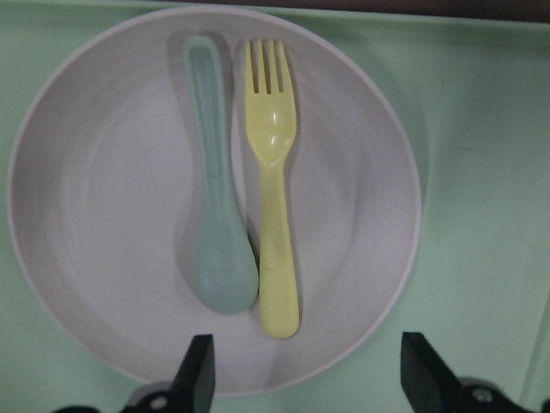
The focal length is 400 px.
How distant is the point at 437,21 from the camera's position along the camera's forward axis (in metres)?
0.192

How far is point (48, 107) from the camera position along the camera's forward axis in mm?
179

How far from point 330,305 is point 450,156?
0.106 m

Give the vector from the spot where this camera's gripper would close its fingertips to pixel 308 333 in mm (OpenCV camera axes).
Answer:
(7, 16, 73)

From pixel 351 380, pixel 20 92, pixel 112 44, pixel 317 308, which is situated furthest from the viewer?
pixel 351 380

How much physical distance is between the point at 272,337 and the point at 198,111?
0.136 m

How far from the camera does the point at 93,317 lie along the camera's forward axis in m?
0.218

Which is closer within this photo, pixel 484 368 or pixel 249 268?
pixel 249 268

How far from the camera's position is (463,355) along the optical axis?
0.253 metres

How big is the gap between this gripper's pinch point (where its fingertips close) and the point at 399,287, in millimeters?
71

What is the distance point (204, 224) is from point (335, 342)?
100mm

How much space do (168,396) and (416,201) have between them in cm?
14.5

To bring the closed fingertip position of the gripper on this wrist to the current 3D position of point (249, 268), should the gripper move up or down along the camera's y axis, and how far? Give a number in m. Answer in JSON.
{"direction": "up", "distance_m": 0.026}

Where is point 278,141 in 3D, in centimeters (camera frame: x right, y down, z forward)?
(0.1, -3.2, 19.5)

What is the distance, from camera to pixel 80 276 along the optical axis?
0.704 ft

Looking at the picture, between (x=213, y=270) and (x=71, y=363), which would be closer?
(x=213, y=270)

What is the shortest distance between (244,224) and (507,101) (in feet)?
0.498

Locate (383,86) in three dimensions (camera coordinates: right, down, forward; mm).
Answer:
(54, -61, 202)

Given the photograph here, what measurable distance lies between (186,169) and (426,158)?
0.128 meters

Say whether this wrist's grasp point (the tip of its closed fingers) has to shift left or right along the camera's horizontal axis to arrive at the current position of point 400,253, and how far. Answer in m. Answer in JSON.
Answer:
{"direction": "right", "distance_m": 0.053}

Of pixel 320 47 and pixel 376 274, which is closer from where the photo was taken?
pixel 320 47

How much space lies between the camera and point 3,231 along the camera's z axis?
0.215 m

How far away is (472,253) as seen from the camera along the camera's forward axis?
23.2cm

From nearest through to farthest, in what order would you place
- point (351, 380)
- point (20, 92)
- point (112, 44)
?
1. point (112, 44)
2. point (20, 92)
3. point (351, 380)

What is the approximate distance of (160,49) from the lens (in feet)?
0.594

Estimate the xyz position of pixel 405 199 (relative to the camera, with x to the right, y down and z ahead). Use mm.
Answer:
(65, -4, 202)

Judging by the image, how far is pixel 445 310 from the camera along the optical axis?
0.242 m
